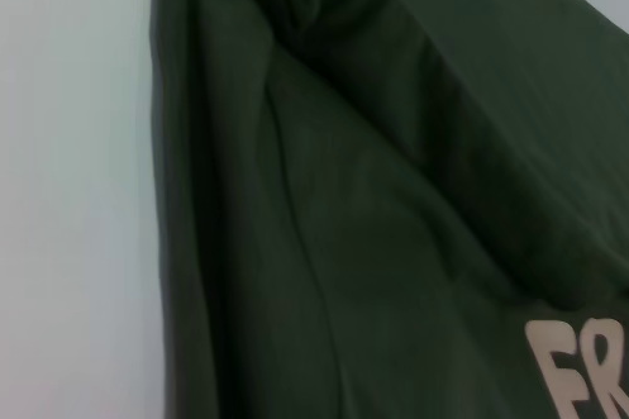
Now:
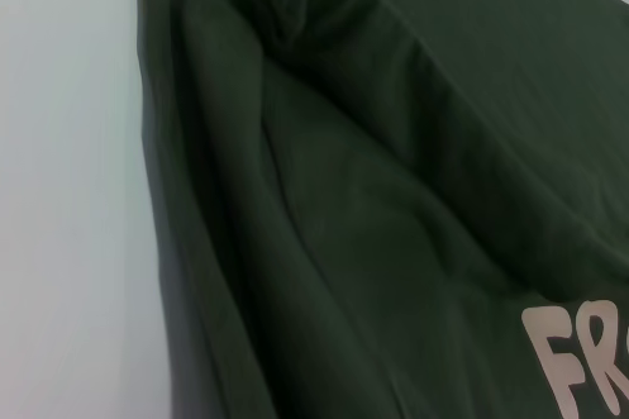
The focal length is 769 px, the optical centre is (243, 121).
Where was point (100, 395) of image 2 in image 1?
[98, 381]
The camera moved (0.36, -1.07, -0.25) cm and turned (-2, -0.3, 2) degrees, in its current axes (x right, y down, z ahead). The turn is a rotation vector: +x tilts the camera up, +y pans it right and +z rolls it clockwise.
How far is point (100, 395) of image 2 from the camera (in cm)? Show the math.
Match in image 1: (98, 381)
Lens distortion: small
With the camera's turn undone = (98, 381) rotated by (2, 0.3, -2) degrees = (112, 356)
Disparity in y = 356 - 395 = -39 px
Pixels from centre = 356 - 121 = 235 px
Depth = (focal length * move down - pixels from centre * move ahead) / disparity = (769 * (-1.07) - 235 * (-0.25)) / (-39) = (-822.83 - (-58.75)) / (-39) = -764.08 / (-39) = 19.6 cm
